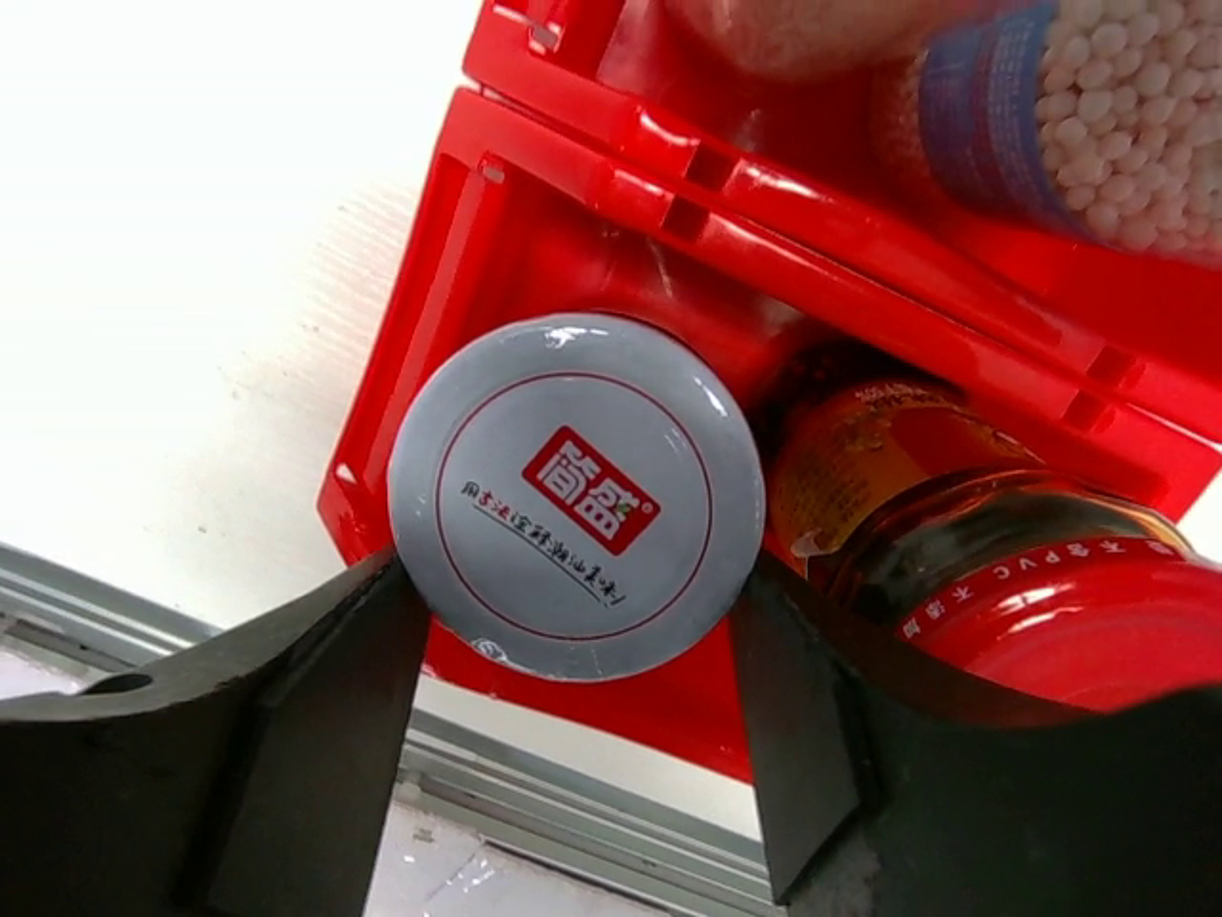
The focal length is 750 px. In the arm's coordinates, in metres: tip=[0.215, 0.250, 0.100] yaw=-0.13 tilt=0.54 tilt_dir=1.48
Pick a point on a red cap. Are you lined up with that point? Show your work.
Red cap: at (1032, 595)
Spot straight below the gripper: (579, 552)
Error right in the picture ≈ 0.062 m
Error up in the picture ≈ 0.019 m, after correcting for the viewing angle (in raw pixels, the point is below the landing spot)
Picture right, in the arm's axes = (cos(yaw), sin(yaw)) = (cos(-0.13), sin(-0.13)) = (0.992, -0.130)
Picture up, in the arm's axes = (-sin(yaw), cos(yaw)) = (0.130, 0.992)
Move = error right × picture right + error up × picture up = 0.062 × (0.992, -0.130) + 0.019 × (0.130, 0.992) = (0.064, 0.011) m
Target = tip + move = (0.215, 0.250) + (0.064, 0.011) = (0.279, 0.261) m
Distance to move = √(0.064² + 0.011²) = 0.065 m
Lined up (within 0.02 m)? 0.065 ≥ 0.02, so no
